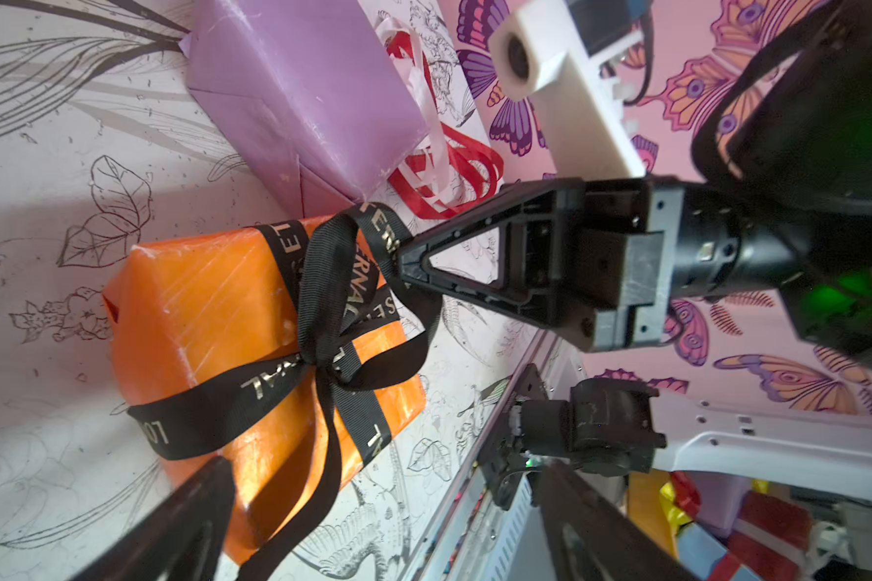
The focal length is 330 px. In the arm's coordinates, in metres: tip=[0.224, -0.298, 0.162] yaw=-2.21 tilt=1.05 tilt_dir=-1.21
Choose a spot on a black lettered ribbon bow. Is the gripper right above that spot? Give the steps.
Black lettered ribbon bow: at (341, 318)
Going straight down, the gripper lands at: (276, 458)
Error right in the image ~ 0.019 m
Error up in the image ~ 0.059 m
Image right, in the arm's axes = (cos(yaw), sin(yaw)) = (cos(-2.21), sin(-2.21)) = (-0.597, -0.803)
Image up, in the arm's axes = (-sin(yaw), cos(yaw)) = (0.803, -0.597)
Move = error right * image right + error up * image up = 0.019 * (-0.597, -0.803) + 0.059 * (0.803, -0.597) = (0.036, -0.050) m
New position = tip + move = (0.224, -0.298) + (0.036, -0.050) = (0.260, -0.348) m
Length of the move = sqrt(0.036**2 + (-0.050)**2) = 0.062 m
Lined up (within 0.02 m)? 0.062 >= 0.02, so no
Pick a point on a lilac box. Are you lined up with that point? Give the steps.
Lilac box: at (300, 88)
Going straight down, the gripper lands at: (276, 458)
Error right in the image ~ -0.008 m, after correcting for the viewing angle (in raw pixels, the point is right of the landing spot)
Error up in the image ~ 0.196 m
Image right, in the arm's axes = (cos(yaw), sin(yaw)) = (cos(-2.21), sin(-2.21)) = (-0.597, -0.803)
Image up, in the arm's axes = (-sin(yaw), cos(yaw)) = (0.803, -0.597)
Move = error right * image right + error up * image up = -0.008 * (-0.597, -0.803) + 0.196 * (0.803, -0.597) = (0.162, -0.111) m
New position = tip + move = (0.224, -0.298) + (0.162, -0.111) = (0.386, -0.409) m
Length of the move = sqrt(0.162**2 + (-0.111)**2) = 0.196 m
Lined up (within 0.02 m)? 0.196 >= 0.02, so no
